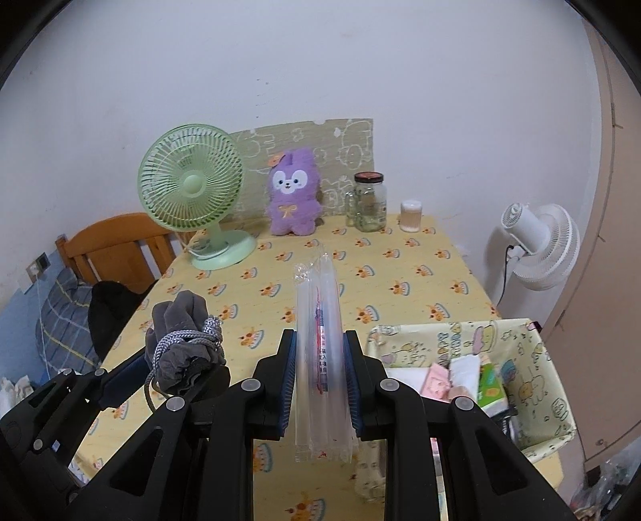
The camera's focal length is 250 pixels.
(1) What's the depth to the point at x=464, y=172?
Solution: approx. 59.4 cm
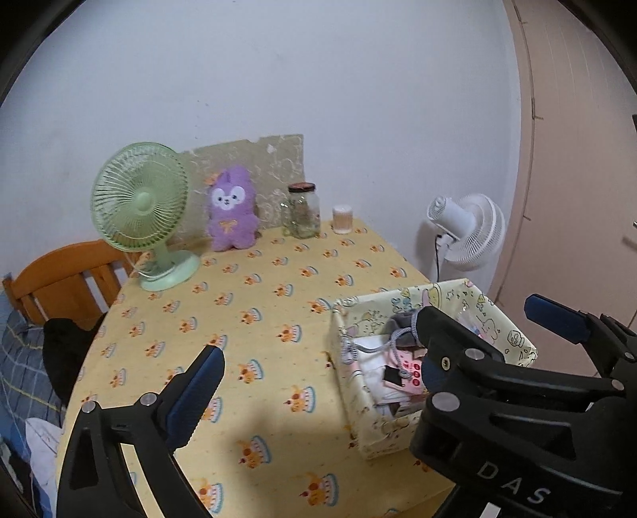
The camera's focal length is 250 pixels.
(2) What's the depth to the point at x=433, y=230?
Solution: approx. 91.1 cm
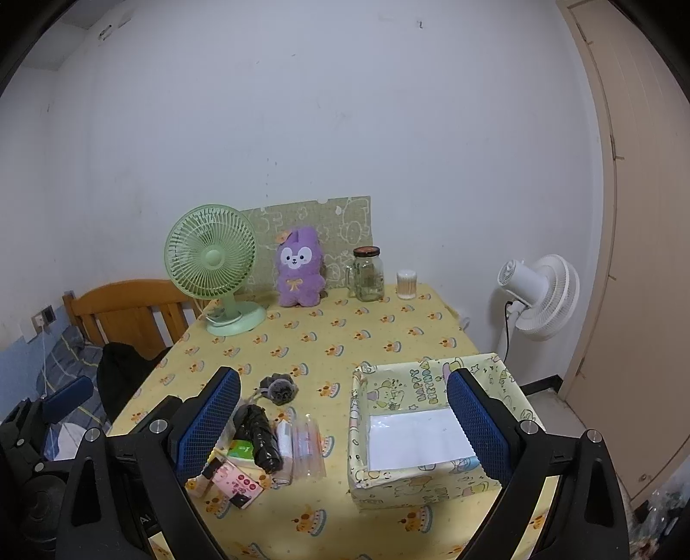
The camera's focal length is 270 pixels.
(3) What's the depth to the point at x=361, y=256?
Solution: approx. 68.5 cm
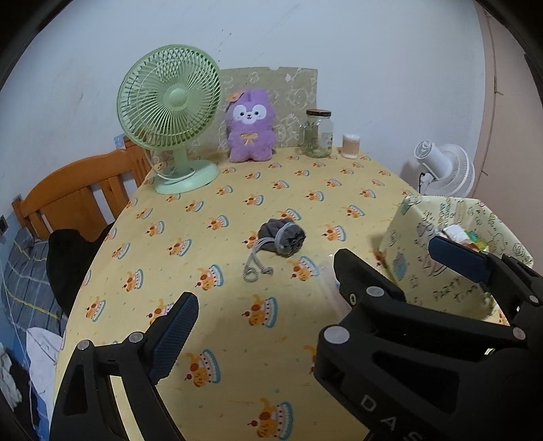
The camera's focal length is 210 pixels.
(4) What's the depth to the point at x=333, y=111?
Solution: approx. 58.8 cm
